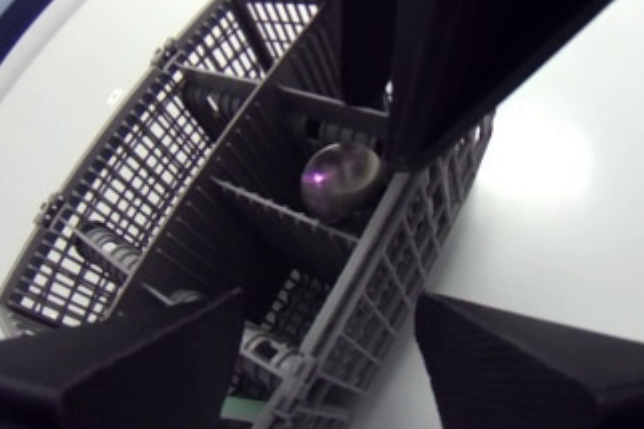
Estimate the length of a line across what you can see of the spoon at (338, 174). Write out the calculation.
Real size ≈ 2.3 cm
Edges: (325, 146), (357, 211)
Size in the image = √((357 - 325)² + (211 - 146)²) = 72 px
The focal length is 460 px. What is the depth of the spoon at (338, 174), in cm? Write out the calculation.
Depth = focal length × real size / size in the image = 460 × 2.3 / 72 = 14.7 cm
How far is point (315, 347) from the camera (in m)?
0.130
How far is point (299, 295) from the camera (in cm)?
25.0
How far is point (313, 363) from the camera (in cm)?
12.9
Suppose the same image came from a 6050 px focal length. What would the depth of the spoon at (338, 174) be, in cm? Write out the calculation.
Depth = focal length × real size / size in the image = 6050 × 2.3 / 72 = 193.3 cm
